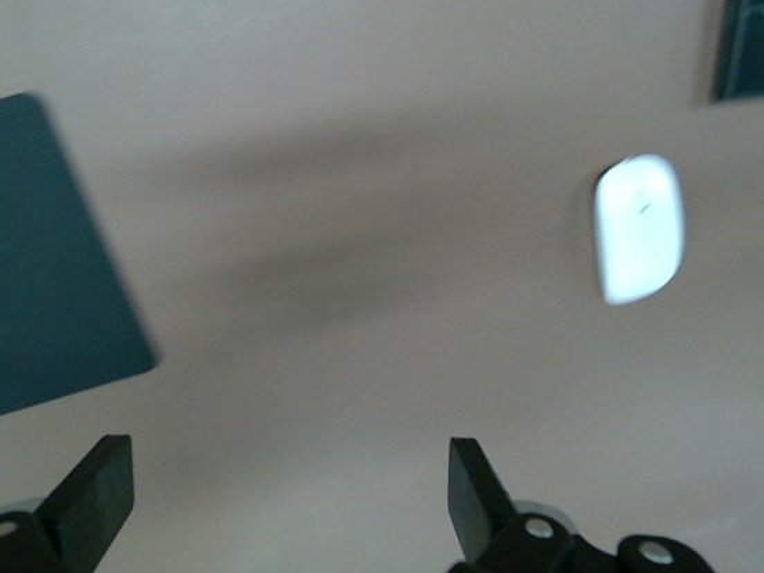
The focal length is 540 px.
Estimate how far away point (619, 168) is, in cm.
38.4
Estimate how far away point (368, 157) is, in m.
0.372
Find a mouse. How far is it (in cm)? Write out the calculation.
Location: (640, 227)
Edges: (595, 234), (684, 223)
Size in pixels = sqrt((684 - 595)**2 + (234 - 223)**2) = 90 px
Real size ~ 6.6 cm
Depth = focal length * real size / size in pixels = 540 * 6.6 / 90 = 39.6 cm
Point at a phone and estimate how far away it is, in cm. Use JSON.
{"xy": [739, 33], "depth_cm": 35.9}
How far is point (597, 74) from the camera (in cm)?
37.2
